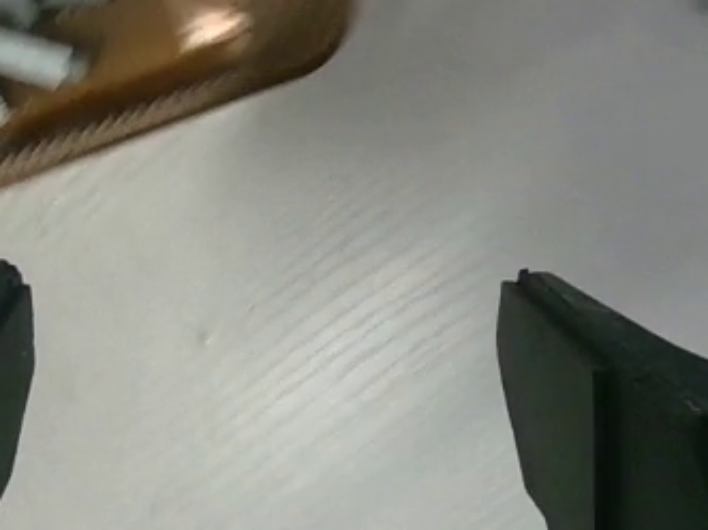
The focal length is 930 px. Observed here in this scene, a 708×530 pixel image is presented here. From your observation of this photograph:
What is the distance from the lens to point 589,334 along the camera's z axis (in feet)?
0.372

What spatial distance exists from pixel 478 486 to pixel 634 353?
14.5cm

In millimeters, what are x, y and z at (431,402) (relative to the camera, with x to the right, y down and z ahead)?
(19, 34, 237)

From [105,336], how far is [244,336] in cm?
3.6

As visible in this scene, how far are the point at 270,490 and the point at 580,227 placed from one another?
10.5cm

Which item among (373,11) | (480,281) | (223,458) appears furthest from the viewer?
(223,458)

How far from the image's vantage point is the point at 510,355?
0.147m

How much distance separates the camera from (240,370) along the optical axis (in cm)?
23.8

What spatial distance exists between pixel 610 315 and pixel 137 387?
152mm

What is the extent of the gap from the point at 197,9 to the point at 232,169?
0.040 meters

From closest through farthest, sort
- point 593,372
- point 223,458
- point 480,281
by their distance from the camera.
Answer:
point 593,372, point 480,281, point 223,458

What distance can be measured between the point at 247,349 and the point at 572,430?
0.422 feet

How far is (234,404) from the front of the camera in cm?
24.1

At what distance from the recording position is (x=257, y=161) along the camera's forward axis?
21.8 cm

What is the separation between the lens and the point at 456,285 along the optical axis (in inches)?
8.88

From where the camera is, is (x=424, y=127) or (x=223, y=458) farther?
(x=223, y=458)

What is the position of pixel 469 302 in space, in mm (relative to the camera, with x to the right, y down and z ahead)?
(27, 9, 227)

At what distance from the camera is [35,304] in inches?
9.27

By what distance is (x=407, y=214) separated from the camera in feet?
0.723

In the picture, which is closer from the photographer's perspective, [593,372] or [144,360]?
[593,372]

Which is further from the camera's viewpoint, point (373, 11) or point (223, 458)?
point (223, 458)

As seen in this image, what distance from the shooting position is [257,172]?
8.62 inches

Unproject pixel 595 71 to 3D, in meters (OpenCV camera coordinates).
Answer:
(0.053, -0.043, 0.205)
